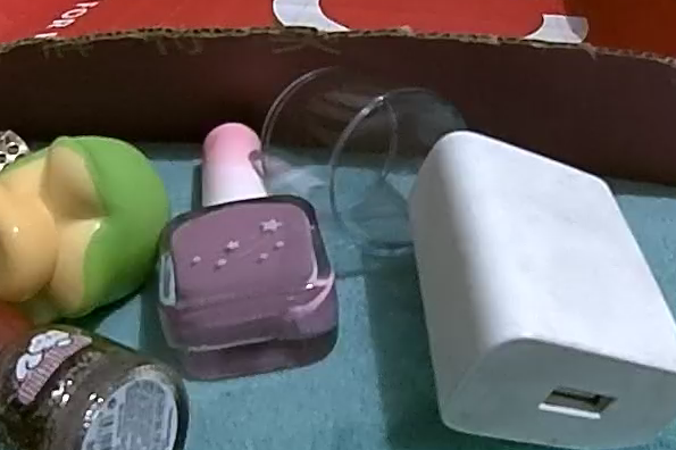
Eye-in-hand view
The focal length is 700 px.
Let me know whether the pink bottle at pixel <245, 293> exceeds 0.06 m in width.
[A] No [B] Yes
A
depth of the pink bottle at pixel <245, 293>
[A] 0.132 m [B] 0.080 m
A
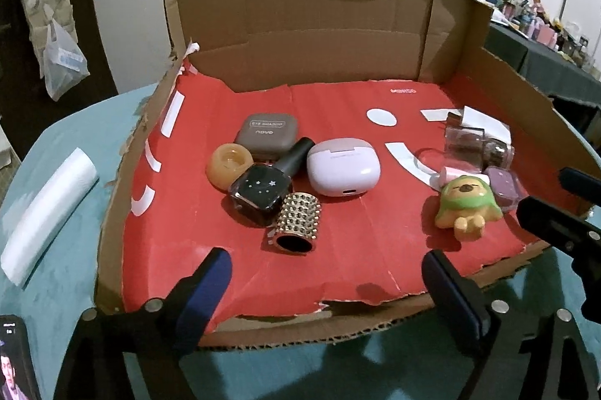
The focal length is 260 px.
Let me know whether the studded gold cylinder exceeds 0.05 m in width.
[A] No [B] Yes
A
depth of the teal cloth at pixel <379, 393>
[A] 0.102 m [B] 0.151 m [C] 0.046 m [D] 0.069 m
A
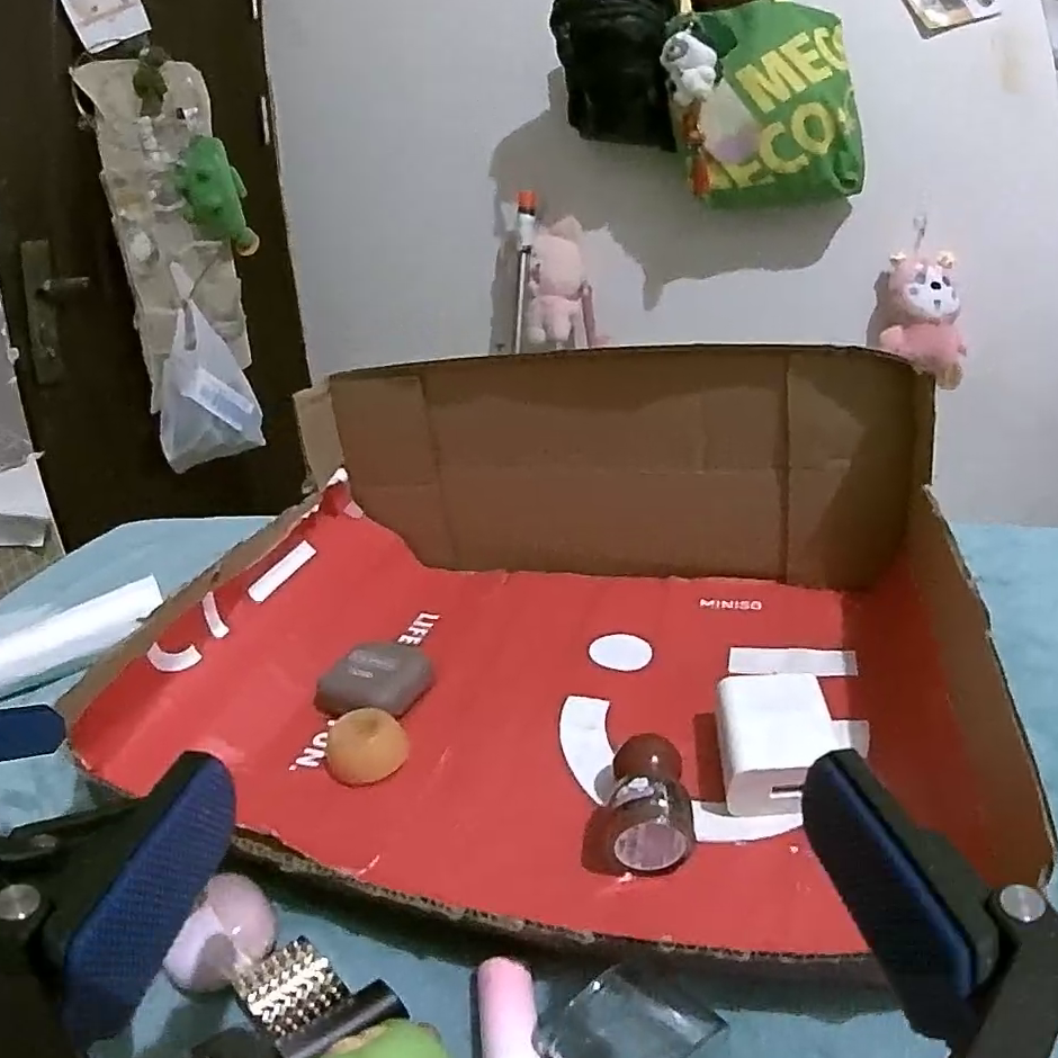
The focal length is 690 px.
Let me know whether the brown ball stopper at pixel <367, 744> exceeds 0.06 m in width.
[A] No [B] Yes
A
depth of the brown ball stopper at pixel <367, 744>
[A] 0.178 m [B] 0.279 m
B
